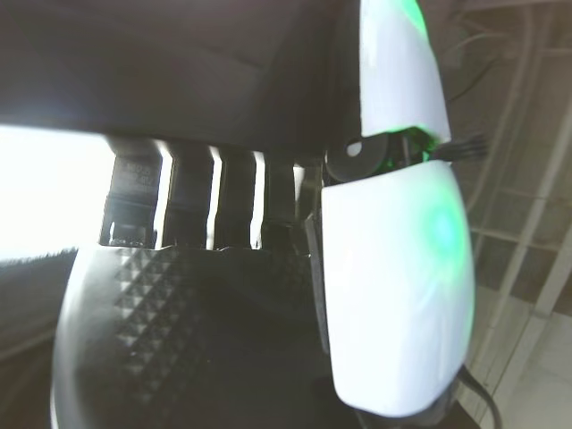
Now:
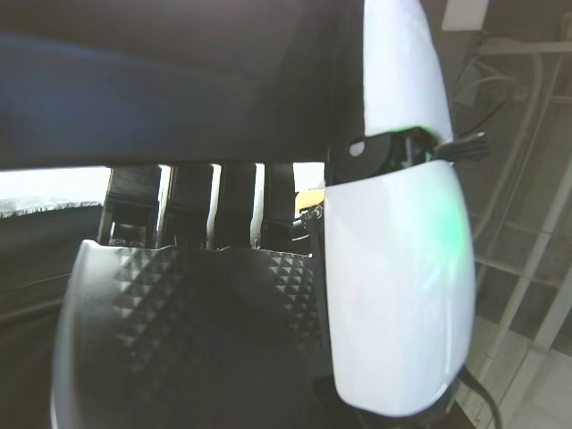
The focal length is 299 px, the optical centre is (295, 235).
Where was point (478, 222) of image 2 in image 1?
[472, 192]
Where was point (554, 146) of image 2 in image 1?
[549, 104]
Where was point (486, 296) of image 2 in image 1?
[485, 265]
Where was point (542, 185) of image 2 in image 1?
[538, 147]
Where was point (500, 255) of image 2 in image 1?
[497, 222]
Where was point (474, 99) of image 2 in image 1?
[461, 61]
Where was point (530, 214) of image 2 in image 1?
[526, 179]
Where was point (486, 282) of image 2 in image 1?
[484, 251]
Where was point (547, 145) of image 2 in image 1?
[541, 104]
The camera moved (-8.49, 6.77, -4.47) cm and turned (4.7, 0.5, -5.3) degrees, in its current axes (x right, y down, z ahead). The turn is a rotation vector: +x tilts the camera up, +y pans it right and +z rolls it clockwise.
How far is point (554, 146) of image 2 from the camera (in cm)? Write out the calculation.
Same point in image 1: (549, 104)
Lens distortion: too large to triangulate
Estimated depth ~ 185.0 cm
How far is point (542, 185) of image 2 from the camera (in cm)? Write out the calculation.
Same point in image 1: (538, 147)
Lens distortion: too large to triangulate
Estimated depth ~ 194.1 cm
